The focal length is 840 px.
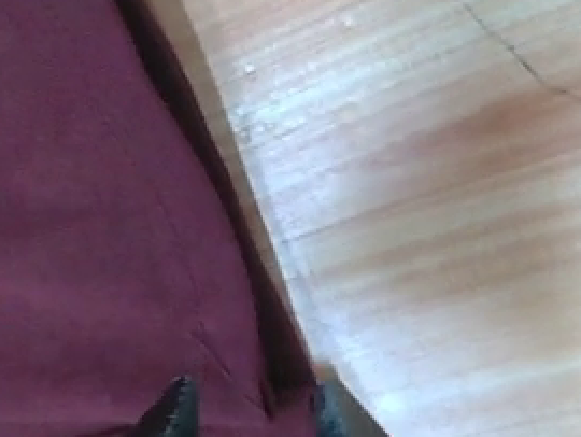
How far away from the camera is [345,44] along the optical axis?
6.24 inches

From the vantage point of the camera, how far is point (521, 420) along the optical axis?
16.7 centimetres

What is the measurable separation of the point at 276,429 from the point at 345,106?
0.241ft

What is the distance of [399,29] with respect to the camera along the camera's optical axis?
155mm

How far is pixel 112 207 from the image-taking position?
0.177 metres

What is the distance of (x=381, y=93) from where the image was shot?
159 millimetres

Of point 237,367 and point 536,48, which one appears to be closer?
point 536,48

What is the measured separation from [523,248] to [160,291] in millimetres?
76

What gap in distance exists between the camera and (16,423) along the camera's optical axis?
0.682ft

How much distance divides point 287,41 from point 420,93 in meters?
0.027

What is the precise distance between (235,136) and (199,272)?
0.096ft

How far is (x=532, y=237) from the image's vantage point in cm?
15.7

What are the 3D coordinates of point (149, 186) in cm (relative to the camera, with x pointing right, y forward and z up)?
(-2.9, 17.3, 0.6)

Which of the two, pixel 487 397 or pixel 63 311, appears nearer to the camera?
pixel 487 397

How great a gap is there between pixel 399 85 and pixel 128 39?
54mm

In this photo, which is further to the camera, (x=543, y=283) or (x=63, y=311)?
(x=63, y=311)

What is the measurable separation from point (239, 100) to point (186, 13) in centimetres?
2.0

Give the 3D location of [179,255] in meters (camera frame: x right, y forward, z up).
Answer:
(-0.023, 0.175, -0.008)

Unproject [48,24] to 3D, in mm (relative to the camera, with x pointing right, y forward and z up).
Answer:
(-49, 172, 39)

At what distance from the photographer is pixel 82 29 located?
0.556 feet

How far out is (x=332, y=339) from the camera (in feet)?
0.574
